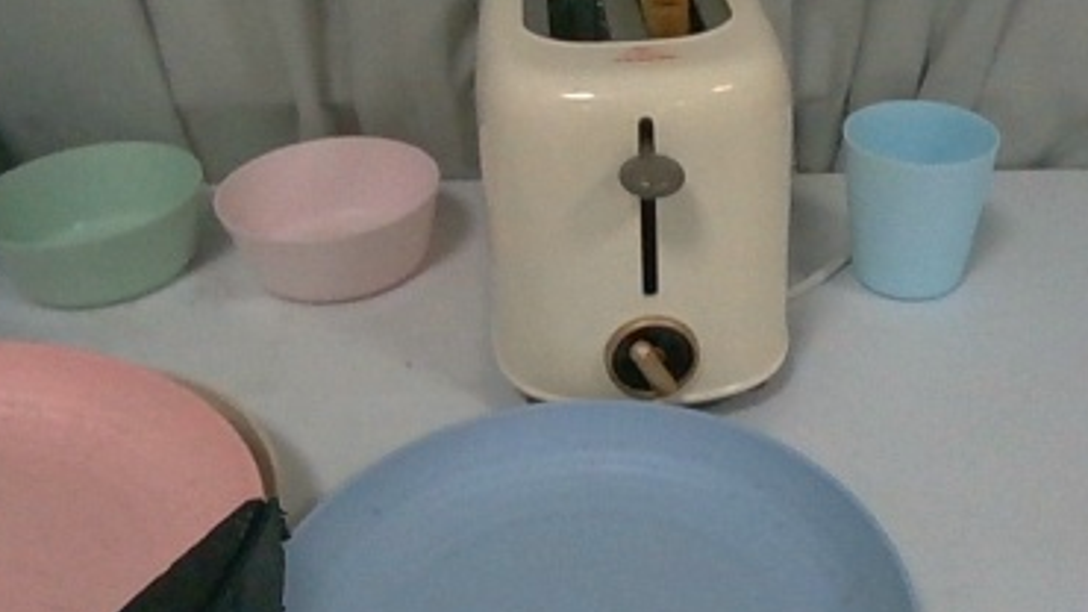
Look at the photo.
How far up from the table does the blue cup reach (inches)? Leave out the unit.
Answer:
3.3
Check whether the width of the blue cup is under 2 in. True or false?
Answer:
False.
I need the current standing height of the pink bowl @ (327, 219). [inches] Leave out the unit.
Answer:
1.7
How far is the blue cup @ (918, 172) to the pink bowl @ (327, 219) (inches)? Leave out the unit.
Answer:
13.1
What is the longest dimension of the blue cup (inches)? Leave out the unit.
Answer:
4.1
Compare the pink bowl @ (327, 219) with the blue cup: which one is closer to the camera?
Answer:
blue cup
